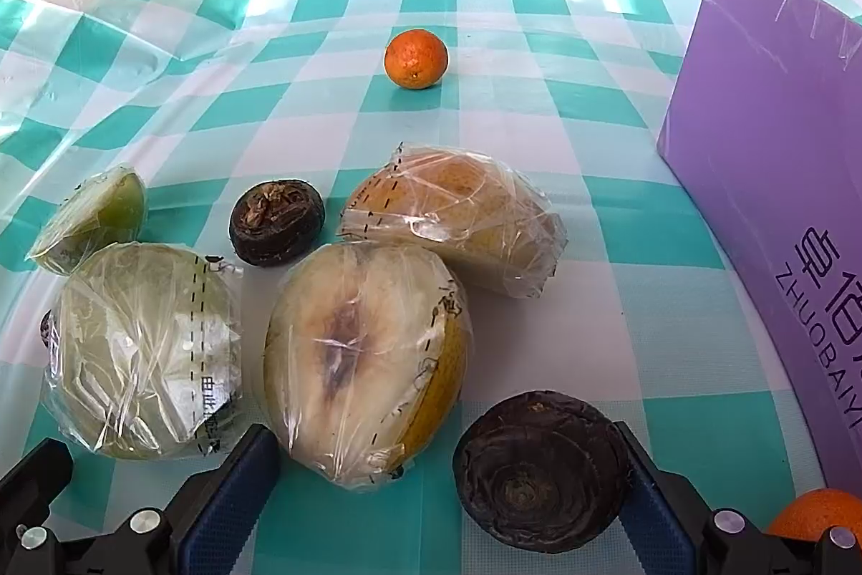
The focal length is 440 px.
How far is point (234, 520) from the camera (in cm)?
8.3
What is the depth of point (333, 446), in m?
0.097
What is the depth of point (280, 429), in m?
0.107
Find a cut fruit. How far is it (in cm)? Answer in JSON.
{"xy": [366, 339], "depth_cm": 10.2}
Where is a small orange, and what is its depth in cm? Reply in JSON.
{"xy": [414, 54], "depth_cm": 21.8}
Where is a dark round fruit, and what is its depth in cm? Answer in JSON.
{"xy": [542, 465], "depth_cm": 8.8}
